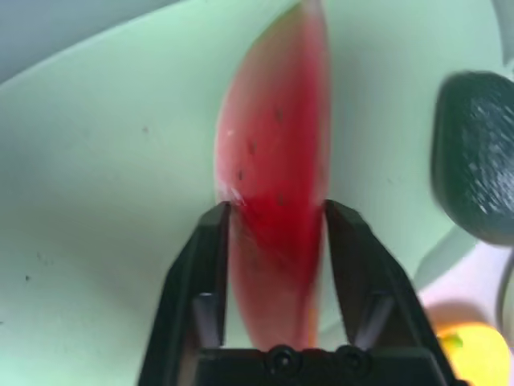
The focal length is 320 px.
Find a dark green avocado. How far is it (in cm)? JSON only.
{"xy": [474, 140], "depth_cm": 16.1}
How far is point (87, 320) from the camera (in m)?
0.133
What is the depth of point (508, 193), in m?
0.158
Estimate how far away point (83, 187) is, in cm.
11.9
